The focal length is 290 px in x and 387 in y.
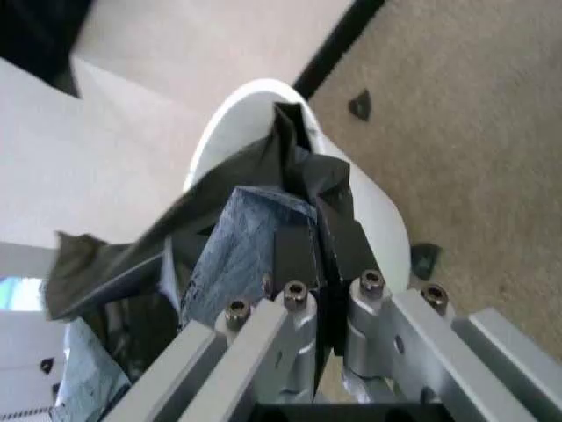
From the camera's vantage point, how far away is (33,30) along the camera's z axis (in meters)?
0.373

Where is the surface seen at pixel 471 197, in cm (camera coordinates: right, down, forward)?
(26.8, -1.7, 39.0)

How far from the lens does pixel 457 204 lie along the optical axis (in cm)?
40.0

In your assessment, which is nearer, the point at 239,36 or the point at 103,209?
the point at 239,36

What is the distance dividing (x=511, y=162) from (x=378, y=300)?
15.55 inches

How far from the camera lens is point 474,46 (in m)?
0.412

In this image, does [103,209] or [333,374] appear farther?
[103,209]

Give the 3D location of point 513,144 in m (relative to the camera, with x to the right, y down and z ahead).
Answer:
(0.306, -0.067, 0.364)

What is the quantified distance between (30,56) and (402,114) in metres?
0.555

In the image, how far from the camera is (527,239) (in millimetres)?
341

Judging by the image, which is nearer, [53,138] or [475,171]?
[475,171]

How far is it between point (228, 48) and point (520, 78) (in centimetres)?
44.3

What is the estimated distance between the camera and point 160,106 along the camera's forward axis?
0.548 metres

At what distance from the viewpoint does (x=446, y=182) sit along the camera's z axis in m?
0.415

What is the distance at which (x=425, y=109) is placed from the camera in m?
0.450

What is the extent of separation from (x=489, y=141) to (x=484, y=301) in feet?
0.530

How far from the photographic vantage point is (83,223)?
0.689m
